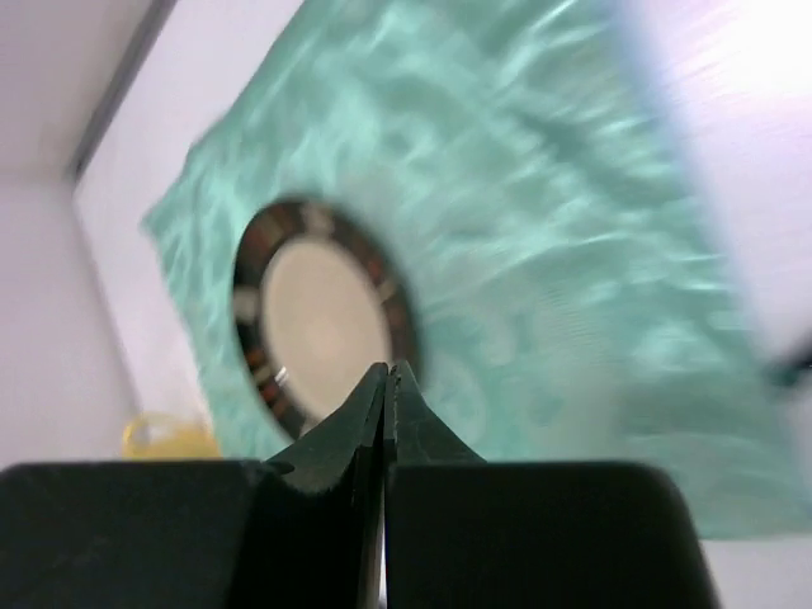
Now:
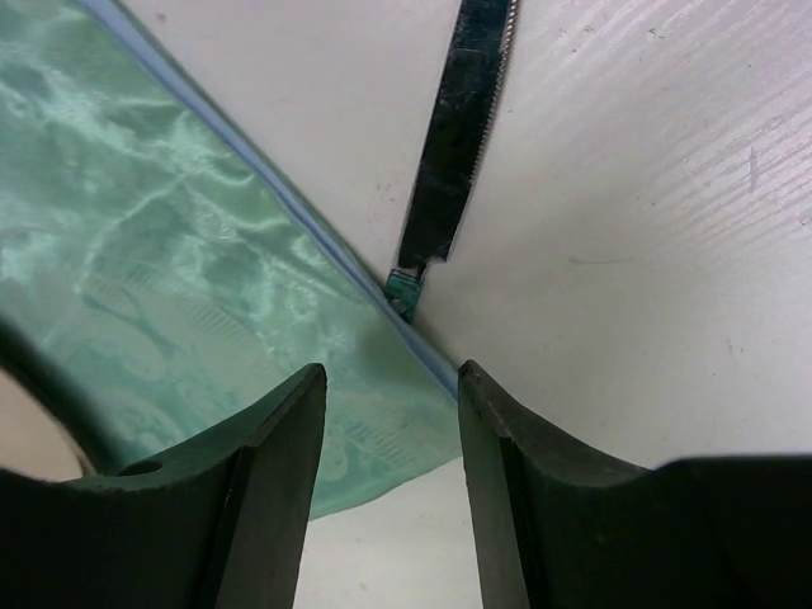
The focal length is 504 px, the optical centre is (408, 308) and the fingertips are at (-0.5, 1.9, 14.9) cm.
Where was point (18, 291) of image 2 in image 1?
[434, 262]
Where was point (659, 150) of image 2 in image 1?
out of view
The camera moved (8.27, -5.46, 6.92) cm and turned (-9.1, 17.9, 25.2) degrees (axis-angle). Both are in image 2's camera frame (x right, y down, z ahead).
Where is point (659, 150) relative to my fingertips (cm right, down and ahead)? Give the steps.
Match in image 1: out of view, so can't triangulate
Depth: about 13.7 cm
Right of the camera = (x - centre x) * depth / focal length = (659 - 408) * 13.7 / 504 = 6.8 cm
Down from the camera = (y - centre y) * depth / focal length = (150 - 308) * 13.7 / 504 = -4.3 cm
From the fingertips = (right, down, depth) - fingertips = (6.8, -4.3, 13.7) - (-0.5, 1.9, 14.9) = (7.3, -6.2, -1.2) cm
Would the fingertips close on that exact spot? no
